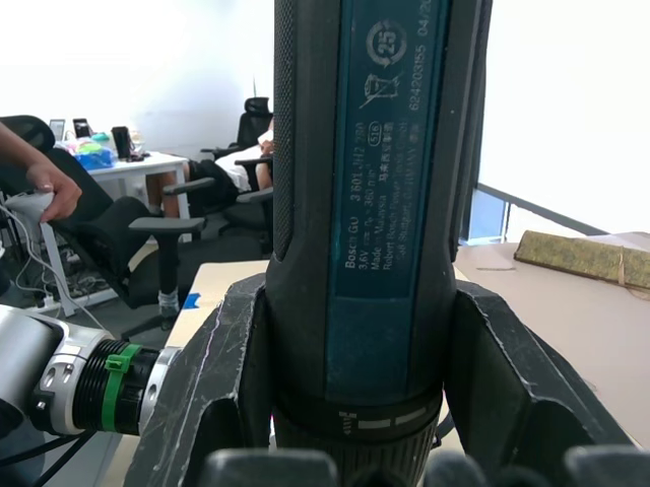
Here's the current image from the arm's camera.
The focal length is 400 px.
How far does the point at [282, 389] lie from the point of view of this shot? Say it as you would aloud.
seventy-seven millimetres
how far is the point at [301, 121] from the point at [545, 241] in real life
Say it as you would aloud.
six hundred thirty-five millimetres
closest to cam between the point at [399, 121] and the point at [82, 354]?
the point at [399, 121]
What is the distance between the point at [374, 200] and the point at [345, 337], measured point to point? Say it as you would aloud.
twenty-four millimetres
So how far away from us is the point at [545, 241] in this picture? Say it as you would aloud.
six hundred one millimetres
Between the point at [82, 354] and the point at [399, 121], how far is it? Say it as you would aloud.
two hundred sixty-three millimetres
quick q: the point at [374, 200] under 26 millimetres from the cam? Return a boolean.
false
